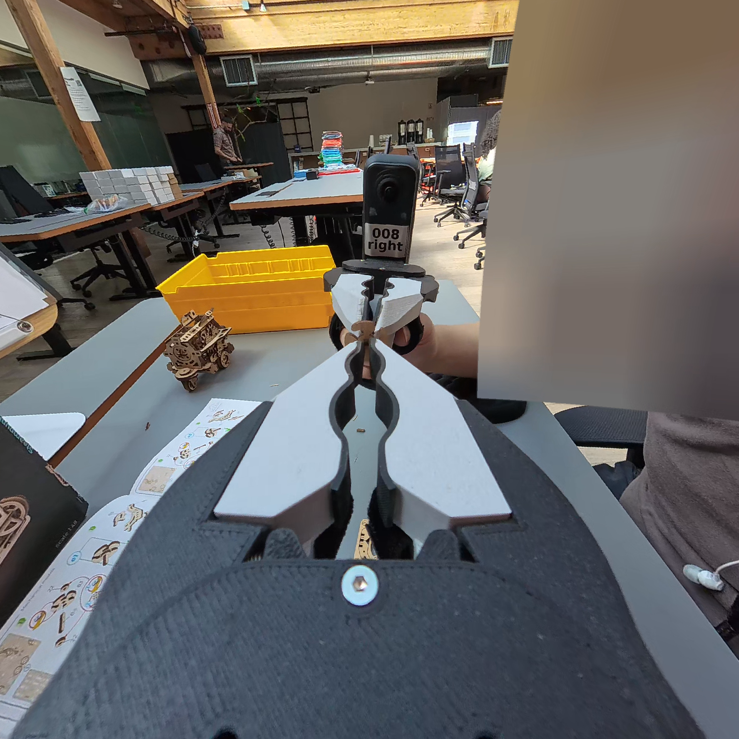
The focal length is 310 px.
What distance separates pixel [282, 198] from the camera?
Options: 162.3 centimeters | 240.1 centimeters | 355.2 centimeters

162.3 centimeters

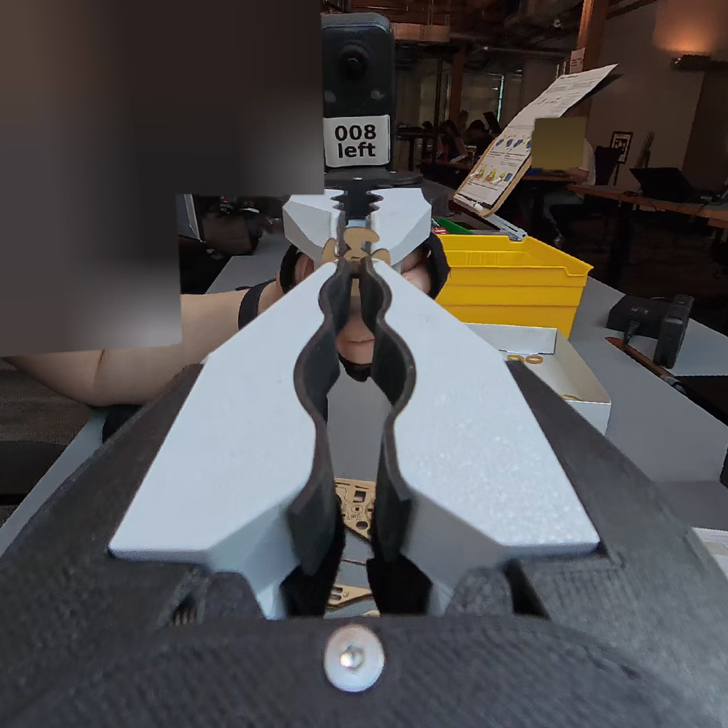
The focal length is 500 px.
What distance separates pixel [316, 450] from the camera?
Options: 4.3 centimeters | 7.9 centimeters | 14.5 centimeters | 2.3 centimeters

7.9 centimeters

